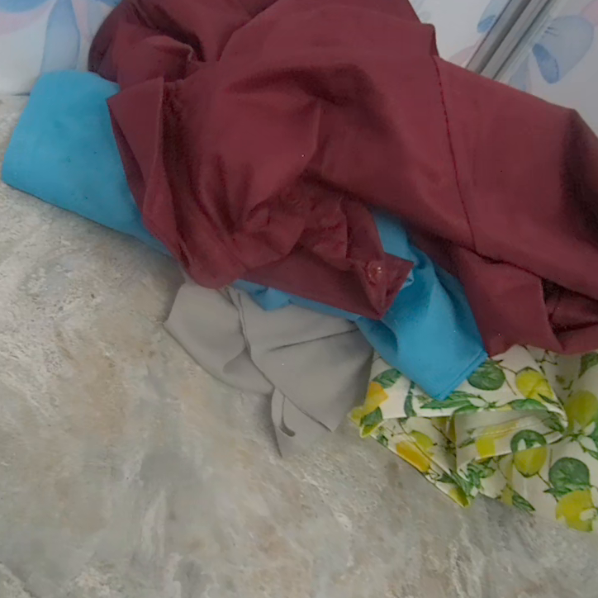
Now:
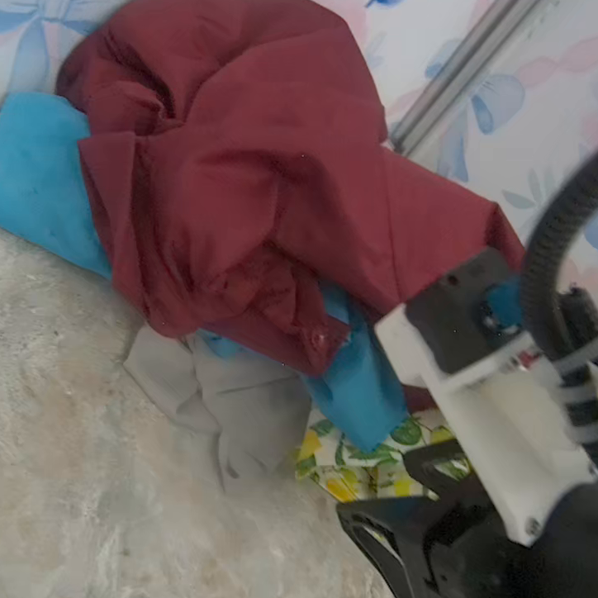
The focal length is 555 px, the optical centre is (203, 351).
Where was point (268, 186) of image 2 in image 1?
[308, 111]
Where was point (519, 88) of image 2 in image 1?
[586, 27]
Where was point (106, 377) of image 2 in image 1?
[147, 338]
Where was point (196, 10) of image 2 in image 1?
out of view
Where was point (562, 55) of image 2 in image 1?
out of view
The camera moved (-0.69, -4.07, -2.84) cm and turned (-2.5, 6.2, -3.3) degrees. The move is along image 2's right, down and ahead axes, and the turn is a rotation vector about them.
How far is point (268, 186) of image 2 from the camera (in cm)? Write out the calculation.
Match in image 1: (308, 111)
Lens distortion: small, but non-square pixels can throw off triangulation
Depth by eye ≈ 32.3 cm
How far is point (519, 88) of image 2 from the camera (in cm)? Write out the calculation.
Match in image 1: (586, 27)
Lens distortion: small, but non-square pixels can throw off triangulation
Depth by eye ≈ 64.8 cm
